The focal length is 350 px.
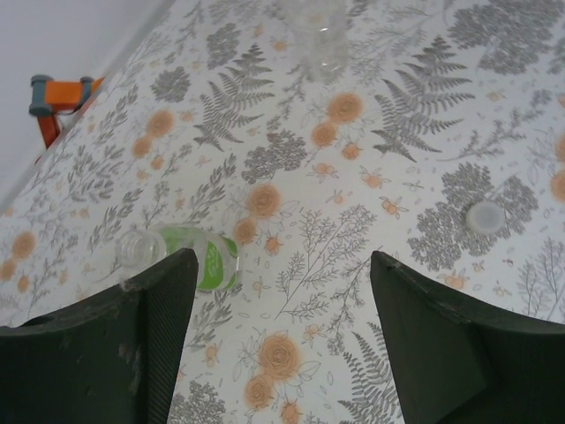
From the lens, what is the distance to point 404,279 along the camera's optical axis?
105 millimetres

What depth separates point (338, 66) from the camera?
426mm

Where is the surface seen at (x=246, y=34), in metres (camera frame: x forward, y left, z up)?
(0.475, 0.045, 0.246)

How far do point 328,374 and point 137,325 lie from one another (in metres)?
0.302

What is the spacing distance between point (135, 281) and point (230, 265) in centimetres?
25.5

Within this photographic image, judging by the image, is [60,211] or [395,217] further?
[60,211]

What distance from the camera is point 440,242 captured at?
350 millimetres

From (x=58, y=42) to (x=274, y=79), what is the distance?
31.4cm

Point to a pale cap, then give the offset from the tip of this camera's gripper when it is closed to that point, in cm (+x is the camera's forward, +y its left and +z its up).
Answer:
(486, 216), offset (18.1, -19.9, 1.5)

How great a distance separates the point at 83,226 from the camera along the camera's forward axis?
1.551 feet

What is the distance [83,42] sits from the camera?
1.659 feet

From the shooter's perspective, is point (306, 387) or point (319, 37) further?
point (319, 37)

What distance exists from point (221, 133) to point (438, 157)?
262 millimetres

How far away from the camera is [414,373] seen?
0.312 feet

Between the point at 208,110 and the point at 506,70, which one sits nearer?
the point at 506,70

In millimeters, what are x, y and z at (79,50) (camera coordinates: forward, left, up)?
(507, 297, 240)

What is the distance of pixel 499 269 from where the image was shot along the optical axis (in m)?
0.330

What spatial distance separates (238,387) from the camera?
36.9cm
